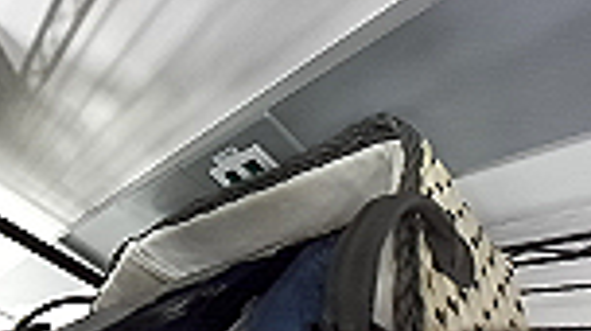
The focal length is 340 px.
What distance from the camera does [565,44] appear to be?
167 mm

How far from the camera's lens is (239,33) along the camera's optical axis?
0.856 ft

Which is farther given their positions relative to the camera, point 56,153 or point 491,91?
point 56,153

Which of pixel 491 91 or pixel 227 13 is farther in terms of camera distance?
pixel 227 13

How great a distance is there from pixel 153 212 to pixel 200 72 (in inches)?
7.94

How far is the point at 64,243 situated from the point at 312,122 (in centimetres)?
58.3

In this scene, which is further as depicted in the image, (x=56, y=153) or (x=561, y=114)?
(x=56, y=153)

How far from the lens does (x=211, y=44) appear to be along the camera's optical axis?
27.5 cm

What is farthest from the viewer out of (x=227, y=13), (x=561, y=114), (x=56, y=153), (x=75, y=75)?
(x=56, y=153)

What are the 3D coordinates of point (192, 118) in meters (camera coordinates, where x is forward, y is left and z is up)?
(0.343, 0.105, 0.048)

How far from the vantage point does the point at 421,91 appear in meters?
0.20

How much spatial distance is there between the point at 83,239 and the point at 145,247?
0.786ft

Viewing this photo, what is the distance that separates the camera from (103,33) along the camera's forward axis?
0.30 meters

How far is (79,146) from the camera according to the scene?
43.1cm

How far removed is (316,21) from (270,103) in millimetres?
64

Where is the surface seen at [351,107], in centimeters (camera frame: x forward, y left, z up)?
(22.4, -3.7, 3.8)

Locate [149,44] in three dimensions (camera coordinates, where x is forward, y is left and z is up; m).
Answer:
(0.293, 0.128, 0.106)

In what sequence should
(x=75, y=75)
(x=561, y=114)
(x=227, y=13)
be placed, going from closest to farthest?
1. (x=561, y=114)
2. (x=227, y=13)
3. (x=75, y=75)

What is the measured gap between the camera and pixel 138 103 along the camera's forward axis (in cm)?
34.7

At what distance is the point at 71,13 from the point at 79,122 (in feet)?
0.49

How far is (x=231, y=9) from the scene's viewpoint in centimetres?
25.0

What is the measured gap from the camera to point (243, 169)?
296mm

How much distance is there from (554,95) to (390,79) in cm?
8.3
